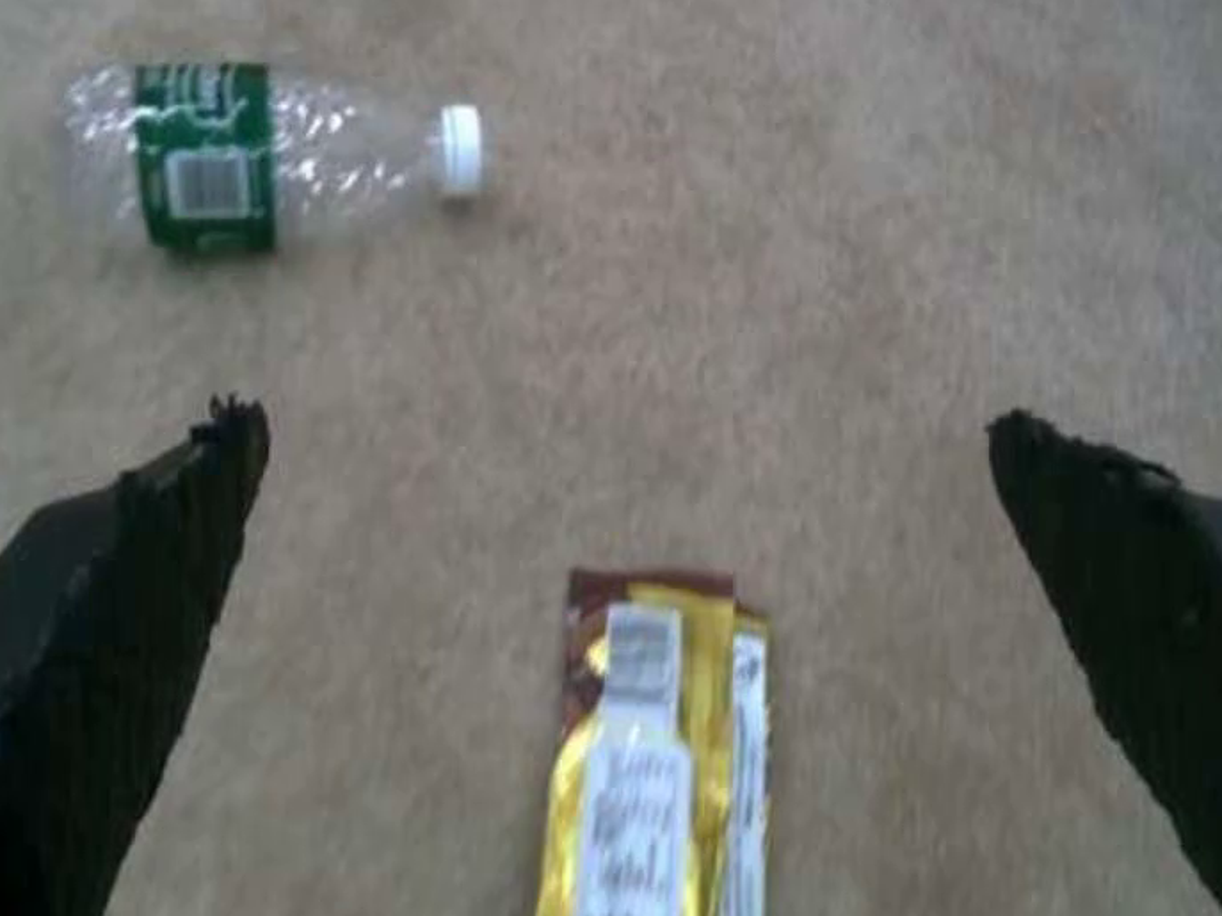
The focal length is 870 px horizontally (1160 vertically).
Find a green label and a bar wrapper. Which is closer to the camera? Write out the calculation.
Green label: pixel (203, 114), depth ≈ 36.0 cm
Bar wrapper: pixel (635, 852), depth ≈ 26.7 cm
Depths: 26.7 < 36.0
Answer: bar wrapper
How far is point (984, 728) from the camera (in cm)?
30.6
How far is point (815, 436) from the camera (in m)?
0.373
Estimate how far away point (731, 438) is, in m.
0.370
